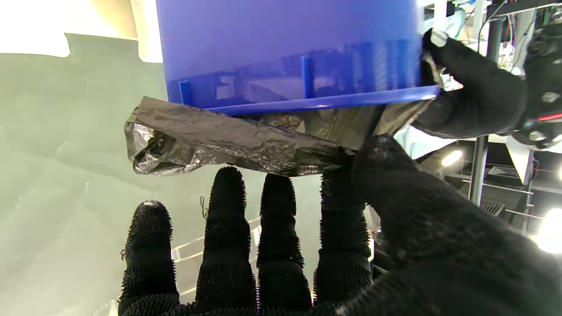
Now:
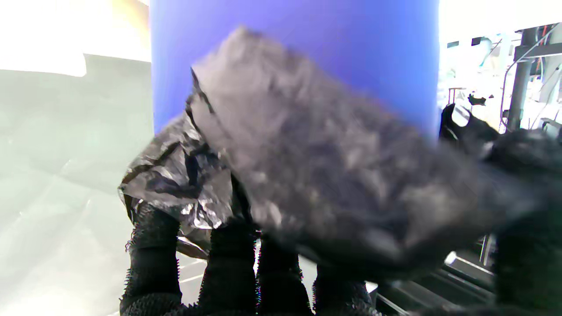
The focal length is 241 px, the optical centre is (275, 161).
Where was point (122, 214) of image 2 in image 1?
[121, 195]
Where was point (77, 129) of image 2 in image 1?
[68, 111]
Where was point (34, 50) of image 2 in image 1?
[14, 31]
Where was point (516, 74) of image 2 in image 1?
[489, 34]
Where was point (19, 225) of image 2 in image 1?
[20, 210]
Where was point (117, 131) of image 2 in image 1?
[108, 112]
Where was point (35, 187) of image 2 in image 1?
[32, 171]
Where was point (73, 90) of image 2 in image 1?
[58, 71]
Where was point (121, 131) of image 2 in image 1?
[112, 112]
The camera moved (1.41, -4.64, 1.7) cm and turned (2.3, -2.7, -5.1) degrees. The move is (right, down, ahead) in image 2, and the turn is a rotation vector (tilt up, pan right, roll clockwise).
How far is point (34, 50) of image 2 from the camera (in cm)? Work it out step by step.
Same point in image 1: (14, 31)
Lens distortion: too large to triangulate
Depth by eye ≈ 38.4 cm
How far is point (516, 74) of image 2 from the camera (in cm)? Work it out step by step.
Same point in image 1: (489, 34)
Lens distortion: small
With the camera's turn undone = (489, 34) rotated by (-2.3, 2.7, 5.1) degrees = (516, 61)
Shift in y = 61 − 74 = -13 px
Pixels from centre = 61 − 161 = -100 px
Depth = (focal length × move down − pixels from centre × move ahead) ÷ shift = (241 × (-4.64) − (-100) × 1.7) ÷ (-13) = (-1118.24 − (-170)) ÷ (-13) = -948.24 ÷ (-13) = 72.9 cm
